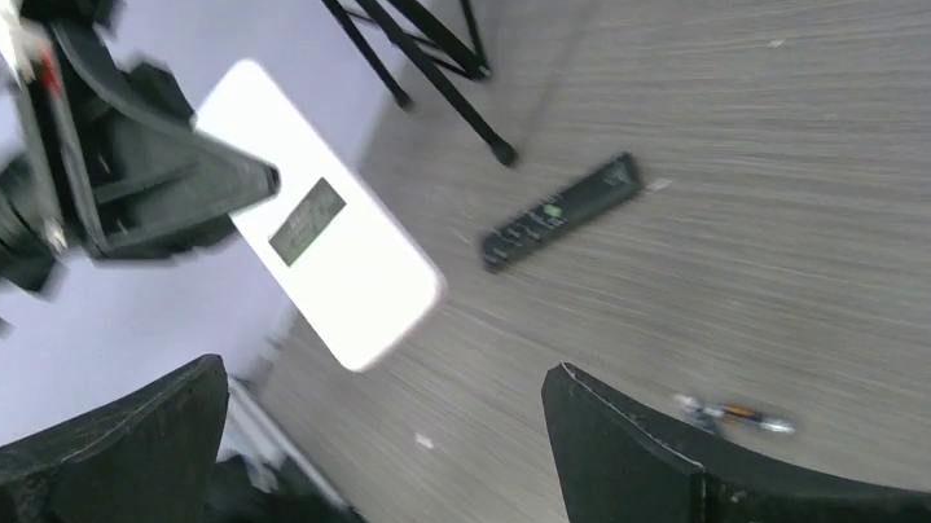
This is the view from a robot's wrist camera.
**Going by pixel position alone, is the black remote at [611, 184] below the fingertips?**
no

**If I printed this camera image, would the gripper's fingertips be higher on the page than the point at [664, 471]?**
yes

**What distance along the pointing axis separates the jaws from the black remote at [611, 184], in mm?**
276 mm

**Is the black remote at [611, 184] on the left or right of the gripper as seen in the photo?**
right

